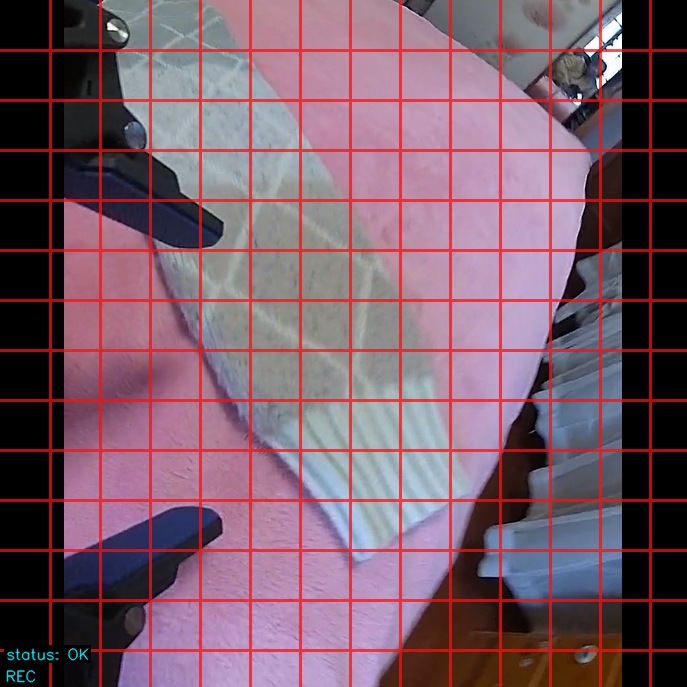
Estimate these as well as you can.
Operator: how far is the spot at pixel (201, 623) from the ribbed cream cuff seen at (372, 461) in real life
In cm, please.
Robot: About 9.2 cm apart.
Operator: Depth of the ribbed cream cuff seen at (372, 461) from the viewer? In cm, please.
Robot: Around 16.0 cm.
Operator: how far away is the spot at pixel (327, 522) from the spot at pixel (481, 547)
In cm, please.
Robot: approx 82.4 cm
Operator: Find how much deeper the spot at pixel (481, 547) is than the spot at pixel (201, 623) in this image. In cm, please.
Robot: It's 69.0 cm deeper.
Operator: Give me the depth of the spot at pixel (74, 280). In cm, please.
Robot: The depth is 14.1 cm.
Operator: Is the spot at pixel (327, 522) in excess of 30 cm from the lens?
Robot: nope
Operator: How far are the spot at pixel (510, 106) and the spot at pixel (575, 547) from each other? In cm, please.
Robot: I'd say 92.3 cm.
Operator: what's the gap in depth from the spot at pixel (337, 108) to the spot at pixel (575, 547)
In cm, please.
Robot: Roughly 28.4 cm farther from the camera.
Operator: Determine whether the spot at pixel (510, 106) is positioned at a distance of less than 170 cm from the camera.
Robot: yep
